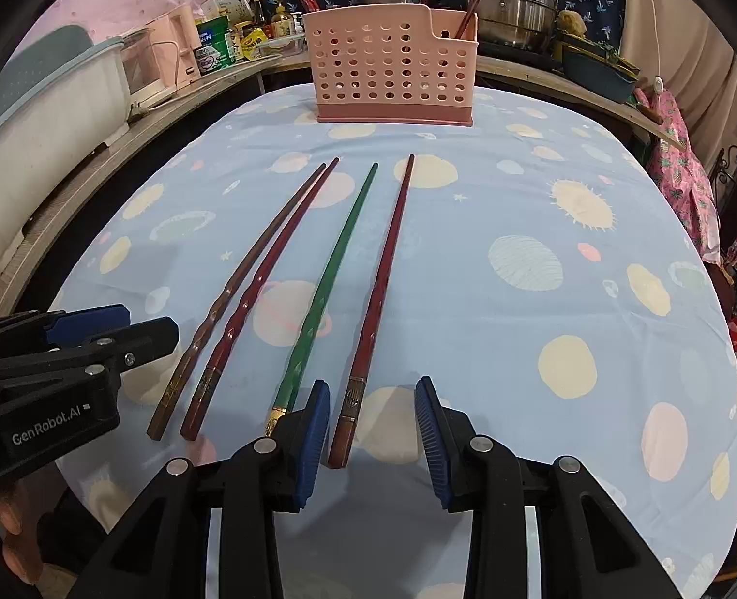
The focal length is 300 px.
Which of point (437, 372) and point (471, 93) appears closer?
point (437, 372)

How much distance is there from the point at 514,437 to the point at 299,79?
819 millimetres

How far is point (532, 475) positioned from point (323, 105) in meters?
0.382

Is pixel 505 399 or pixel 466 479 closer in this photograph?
pixel 466 479

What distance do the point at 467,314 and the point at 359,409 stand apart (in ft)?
0.233

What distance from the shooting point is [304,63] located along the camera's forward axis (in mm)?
526

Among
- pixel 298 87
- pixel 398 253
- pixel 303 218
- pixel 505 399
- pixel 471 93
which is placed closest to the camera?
pixel 505 399

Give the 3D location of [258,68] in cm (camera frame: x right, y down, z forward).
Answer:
(-23.5, -49.7, 46.7)

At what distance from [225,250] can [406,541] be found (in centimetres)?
20.2

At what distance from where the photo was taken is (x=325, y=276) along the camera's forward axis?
0.166 meters

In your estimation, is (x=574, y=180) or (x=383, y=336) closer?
(x=383, y=336)

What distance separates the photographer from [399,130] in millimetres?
277

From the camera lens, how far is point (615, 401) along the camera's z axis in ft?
0.352

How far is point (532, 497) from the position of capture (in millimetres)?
59

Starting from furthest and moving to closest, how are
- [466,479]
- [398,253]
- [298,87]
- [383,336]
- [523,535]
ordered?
[298,87]
[398,253]
[383,336]
[466,479]
[523,535]

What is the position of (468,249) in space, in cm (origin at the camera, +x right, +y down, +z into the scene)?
(6.0, -3.1, 17.2)

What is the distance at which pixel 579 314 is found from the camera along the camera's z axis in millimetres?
139

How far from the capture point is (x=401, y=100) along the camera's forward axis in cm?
27.7

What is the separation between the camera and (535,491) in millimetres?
59

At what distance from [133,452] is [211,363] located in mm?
75

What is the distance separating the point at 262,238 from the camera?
0.630ft

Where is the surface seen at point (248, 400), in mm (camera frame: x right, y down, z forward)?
(-57, 47, 128)

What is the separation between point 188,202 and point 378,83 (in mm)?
231
